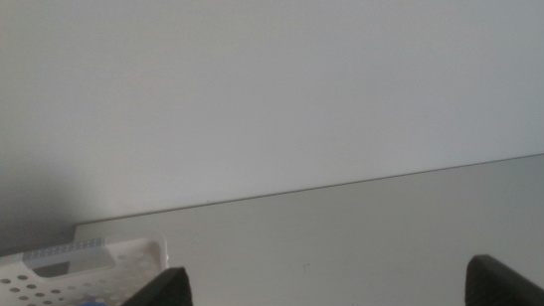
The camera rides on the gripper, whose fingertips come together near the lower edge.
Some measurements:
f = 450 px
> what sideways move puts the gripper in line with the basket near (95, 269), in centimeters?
20.9 left
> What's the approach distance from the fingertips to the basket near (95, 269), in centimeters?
26.2
